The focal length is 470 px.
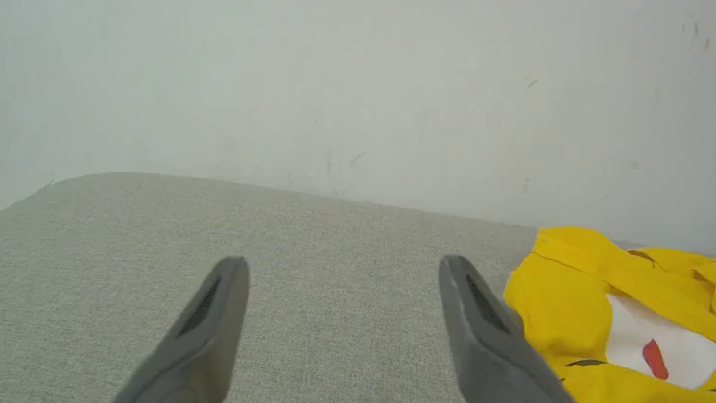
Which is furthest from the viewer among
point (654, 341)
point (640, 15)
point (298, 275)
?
point (640, 15)

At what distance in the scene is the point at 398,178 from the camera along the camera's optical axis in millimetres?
640

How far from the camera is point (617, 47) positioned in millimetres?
530

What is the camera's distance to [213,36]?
1.926 feet

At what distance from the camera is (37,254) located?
0.360 metres

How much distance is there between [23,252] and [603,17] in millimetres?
606

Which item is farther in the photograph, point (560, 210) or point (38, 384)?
point (560, 210)

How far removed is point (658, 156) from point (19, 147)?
0.887 metres

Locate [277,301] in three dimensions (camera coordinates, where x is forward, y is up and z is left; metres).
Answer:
(0.316, -0.067, 0.053)

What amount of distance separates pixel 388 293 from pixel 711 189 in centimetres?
50.4

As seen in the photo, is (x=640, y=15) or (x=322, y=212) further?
(x=640, y=15)

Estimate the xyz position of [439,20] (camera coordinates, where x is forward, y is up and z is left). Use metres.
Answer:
(0.544, 0.209, -0.093)

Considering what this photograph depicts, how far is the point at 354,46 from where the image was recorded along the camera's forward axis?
1.869ft

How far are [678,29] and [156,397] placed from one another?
62.8cm

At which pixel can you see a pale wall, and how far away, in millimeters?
(364, 12), 552 millimeters

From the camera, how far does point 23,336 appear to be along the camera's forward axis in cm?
27.6

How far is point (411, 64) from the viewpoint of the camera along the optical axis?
57.1cm

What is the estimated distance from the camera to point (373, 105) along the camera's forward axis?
23.61 inches
